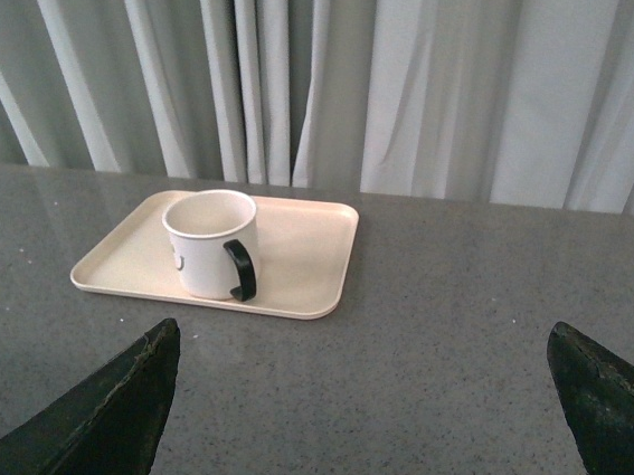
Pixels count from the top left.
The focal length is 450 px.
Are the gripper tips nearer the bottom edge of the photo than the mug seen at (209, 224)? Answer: Yes.
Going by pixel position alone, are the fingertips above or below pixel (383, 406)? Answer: Above.
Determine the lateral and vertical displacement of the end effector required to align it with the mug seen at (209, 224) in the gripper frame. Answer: 5.6 inches to the left / 6.8 inches down.
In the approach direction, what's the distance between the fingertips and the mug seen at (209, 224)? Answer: 14.4 inches.
